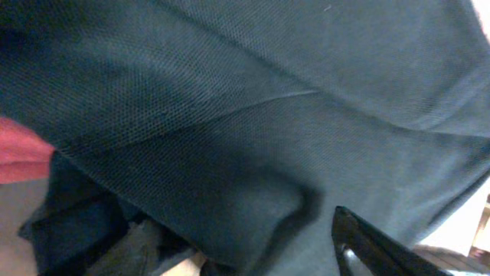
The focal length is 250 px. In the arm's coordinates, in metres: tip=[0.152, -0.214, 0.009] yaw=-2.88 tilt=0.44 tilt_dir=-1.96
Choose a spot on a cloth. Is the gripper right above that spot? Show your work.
Cloth: pixel (26, 152)
Spot straight below the gripper: (242, 228)
Offset right in the image ≈ -0.068 m
Offset up in the image ≈ 0.032 m
Image right, in the arm's axes = (cos(yaw), sin(yaw)) = (cos(-2.88), sin(-2.88)) = (-0.966, -0.259)
Image up, in the arm's axes = (-sin(yaw), cos(yaw)) = (0.259, -0.966)
Move = offset right * image right + offset up * image up = -0.068 * (-0.966, -0.259) + 0.032 * (0.259, -0.966) = (0.074, -0.013) m
New position = tip + move = (0.152, -0.214) + (0.074, -0.013) = (0.226, -0.227) m
Length of the move = sqrt(0.074^2 + (-0.013)^2) = 0.075 m
Lined up (within 0.02 m)? 0.075 >= 0.02, so no
